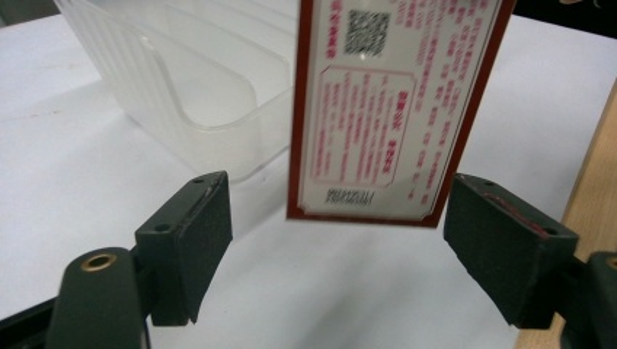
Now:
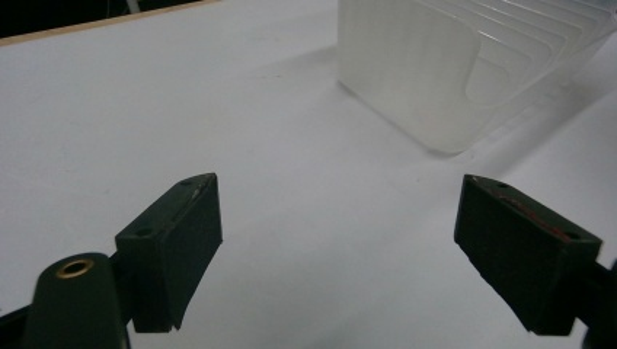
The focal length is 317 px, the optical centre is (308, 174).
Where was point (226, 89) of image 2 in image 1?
out of view
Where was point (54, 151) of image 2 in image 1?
out of view
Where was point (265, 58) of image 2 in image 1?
[46, 92]
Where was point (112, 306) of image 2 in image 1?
on the gripper
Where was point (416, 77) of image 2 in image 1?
[156, 103]
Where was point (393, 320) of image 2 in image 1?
out of view
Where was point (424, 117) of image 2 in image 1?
[185, 146]
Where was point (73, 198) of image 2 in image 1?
out of view
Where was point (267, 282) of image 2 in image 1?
out of view
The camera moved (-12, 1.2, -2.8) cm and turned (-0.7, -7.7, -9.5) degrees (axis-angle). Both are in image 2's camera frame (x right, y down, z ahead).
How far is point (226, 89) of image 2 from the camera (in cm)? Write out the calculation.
Same point in image 1: out of view, so can't triangulate
Estimated depth ~ 27.1 cm
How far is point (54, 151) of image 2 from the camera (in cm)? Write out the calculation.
Same point in image 1: out of view, so can't triangulate
Estimated depth ~ 21.6 cm
